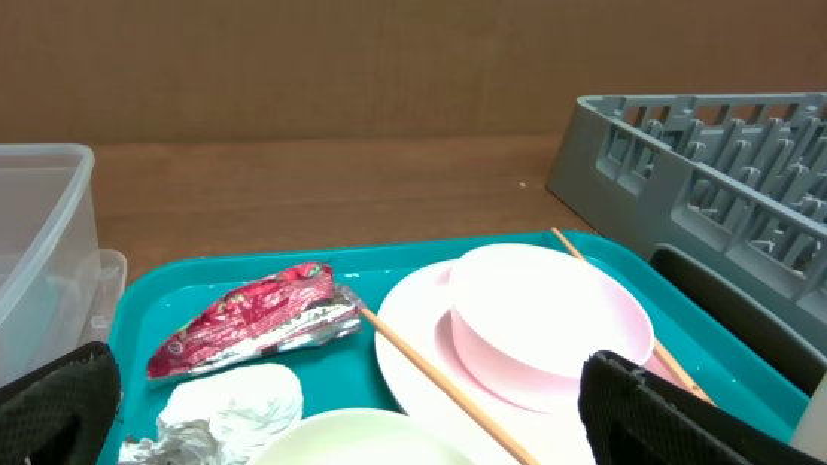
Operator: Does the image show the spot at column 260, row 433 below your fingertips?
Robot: yes
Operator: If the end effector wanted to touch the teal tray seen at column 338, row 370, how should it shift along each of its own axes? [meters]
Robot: left: 0.008 meters, down: 0.157 meters and forward: 0.154 meters
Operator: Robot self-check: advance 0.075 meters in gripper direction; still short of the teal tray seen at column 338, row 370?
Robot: yes
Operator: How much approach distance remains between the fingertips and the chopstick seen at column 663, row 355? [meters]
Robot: around 0.157 meters
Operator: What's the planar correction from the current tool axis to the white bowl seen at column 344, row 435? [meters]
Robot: left: 0.003 meters and down: 0.118 meters
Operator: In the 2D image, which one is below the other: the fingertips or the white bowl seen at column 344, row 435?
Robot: the white bowl seen at column 344, row 435
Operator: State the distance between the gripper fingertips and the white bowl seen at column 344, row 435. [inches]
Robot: around 5.6 inches
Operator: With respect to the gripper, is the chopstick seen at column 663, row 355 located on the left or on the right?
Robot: right
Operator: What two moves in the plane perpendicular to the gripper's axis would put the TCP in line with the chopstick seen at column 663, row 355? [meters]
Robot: right: 0.196 meters and down: 0.148 meters
